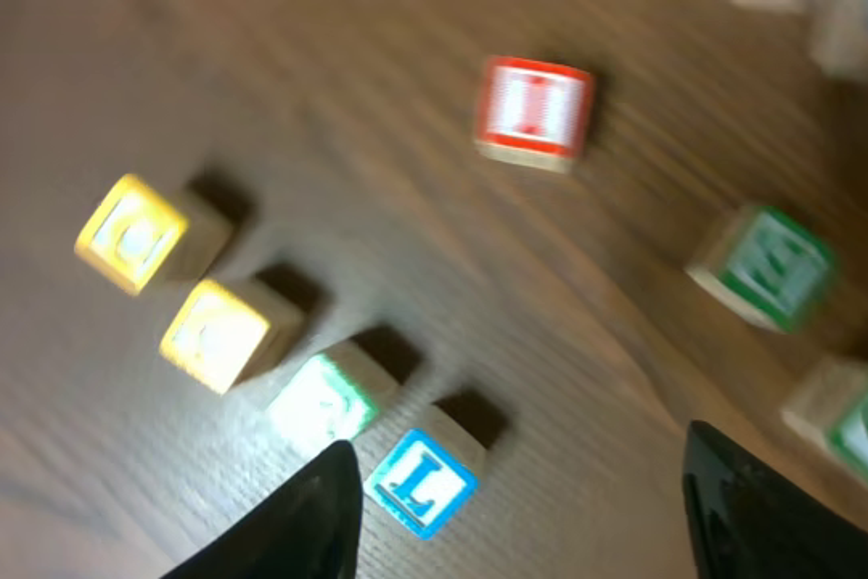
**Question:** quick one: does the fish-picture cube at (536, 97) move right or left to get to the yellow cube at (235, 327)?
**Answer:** Left

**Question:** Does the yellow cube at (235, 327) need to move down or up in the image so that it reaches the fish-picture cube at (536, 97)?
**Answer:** Up

